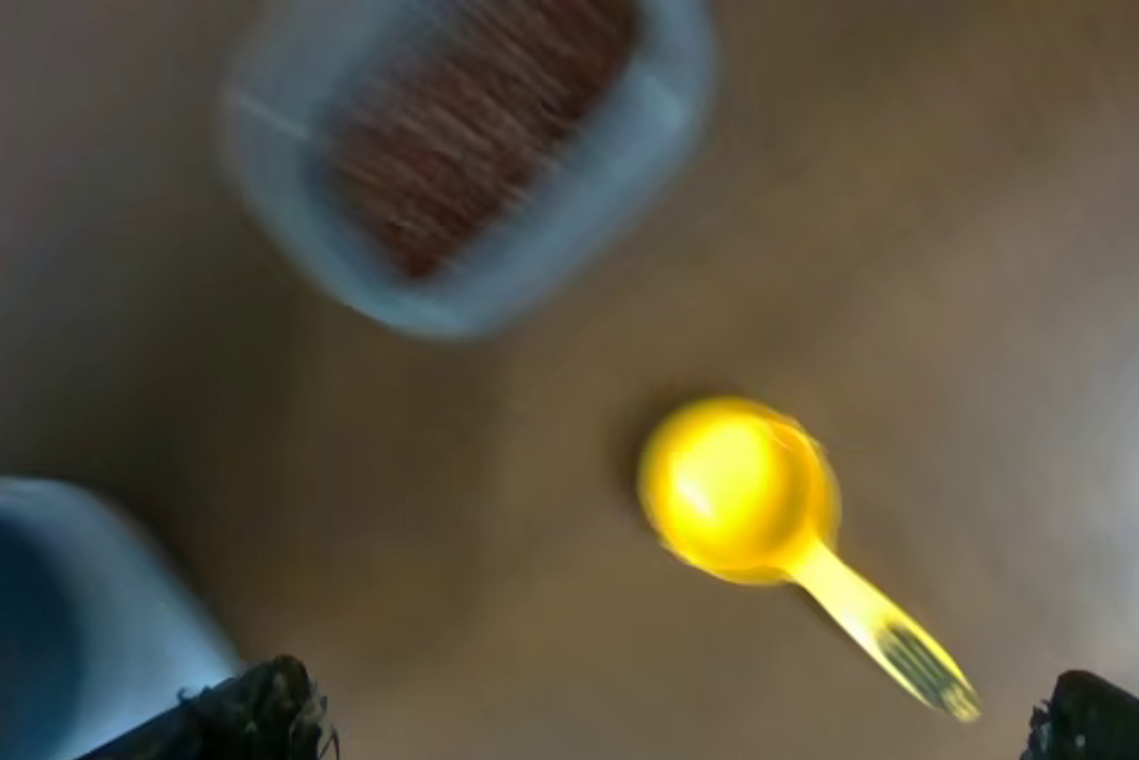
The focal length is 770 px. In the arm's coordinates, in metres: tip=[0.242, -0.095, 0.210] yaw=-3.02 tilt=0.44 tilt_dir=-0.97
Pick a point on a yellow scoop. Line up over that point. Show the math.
Yellow scoop: pixel (735, 478)
Spot straight below the gripper: (801, 489)
Offset right in the picture ≈ -0.027 m
Offset up in the picture ≈ 0.003 m
Picture right, in the arm's axes = (cos(yaw), sin(yaw)) = (cos(-3.02), sin(-3.02)) = (-0.993, -0.121)
Picture up, in the arm's axes = (-sin(yaw), cos(yaw)) = (0.121, -0.993)
Move = offset right · picture right + offset up · picture up = -0.027 · (-0.993, -0.121) + 0.003 · (0.121, -0.993) = (0.027, 0.000) m
New position = tip + move = (0.242, -0.095) + (0.027, 0.000) = (0.269, -0.095) m
Length of the move = √(0.027² + 0.000²) = 0.027 m
Lined up to begin with (within 0.02 m)? 0.027 ≥ 0.02, so no
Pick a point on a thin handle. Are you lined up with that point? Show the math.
Thin handle: pixel (871, 620)
Spot straight below the gripper: (801, 489)
Offset right in the picture ≈ 0.028 m
Offset up in the picture ≈ -0.052 m
Picture right, in the arm's axes = (cos(yaw), sin(yaw)) = (cos(-3.02), sin(-3.02)) = (-0.993, -0.121)
Picture up, in the arm's axes = (-sin(yaw), cos(yaw)) = (0.121, -0.993)
Move = offset right · picture right + offset up · picture up = 0.028 · (-0.993, -0.121) + (-0.052) · (0.121, -0.993) = (-0.034, 0.048) m
New position = tip + move = (0.242, -0.095) + (-0.034, 0.048) = (0.208, -0.047) m
Length of the move = √((-0.034)² + 0.048²) = 0.059 m
Lined up (within 0.02 m)? 0.059 ≥ 0.02, so no
